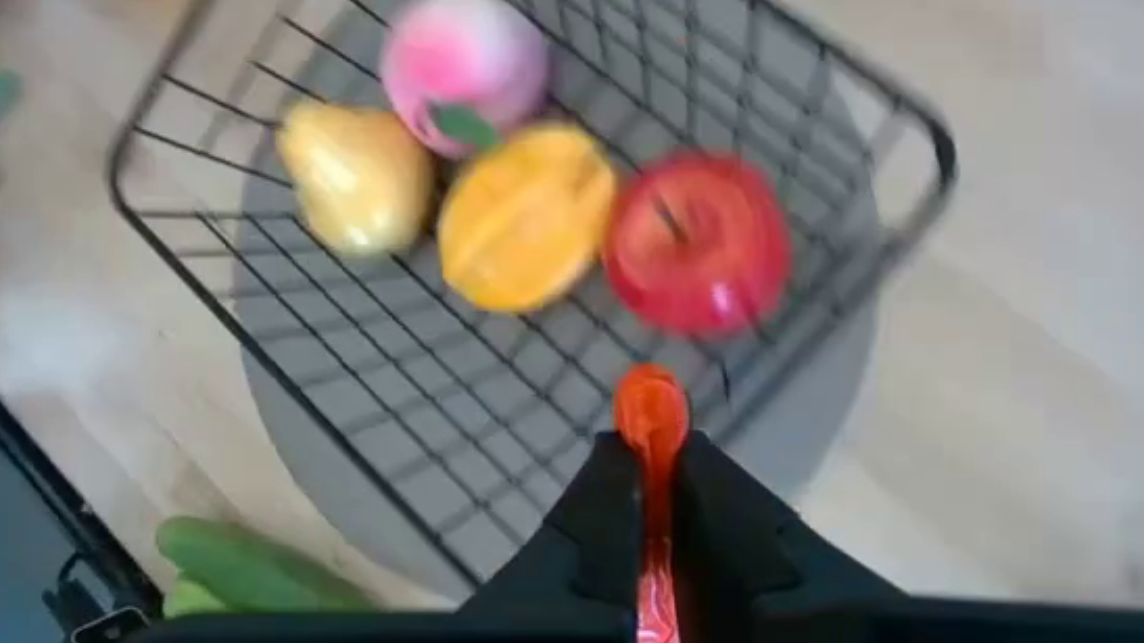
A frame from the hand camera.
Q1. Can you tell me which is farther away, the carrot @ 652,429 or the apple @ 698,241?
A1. I'd go with the apple.

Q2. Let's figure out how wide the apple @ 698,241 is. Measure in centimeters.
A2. Approximately 7.7 centimeters.

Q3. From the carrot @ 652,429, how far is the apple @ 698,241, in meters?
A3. It's about 0.191 meters.

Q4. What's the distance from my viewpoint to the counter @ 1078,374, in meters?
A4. Roughly 0.295 meters.

